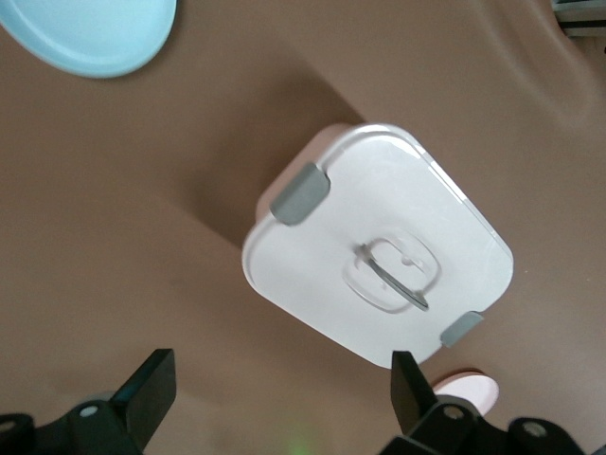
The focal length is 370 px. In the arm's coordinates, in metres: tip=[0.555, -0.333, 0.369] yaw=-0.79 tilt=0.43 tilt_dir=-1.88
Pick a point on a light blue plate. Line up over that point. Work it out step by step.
Light blue plate: at (93, 38)
Going straight down, the gripper lands at: (239, 157)
Offset right in the picture ≈ -0.144 m
Offset up in the picture ≈ 0.145 m
Picture right, in the arm's axes = (cos(yaw), sin(yaw)) = (cos(-0.79), sin(-0.79)) = (0.704, -0.710)
Picture up, in the arm's axes = (-sin(yaw), cos(yaw)) = (0.710, 0.704)
Move = offset right · picture right + offset up · picture up = -0.144 · (0.704, -0.710) + 0.145 · (0.710, 0.704) = (0.002, 0.204) m
Target = tip + move = (0.555, -0.333) + (0.002, 0.204) = (0.557, -0.129) m
Length of the move = √(0.002² + 0.204²) = 0.204 m
Lined up before the move (within 0.02 m)? 0.204 ≥ 0.02, so no
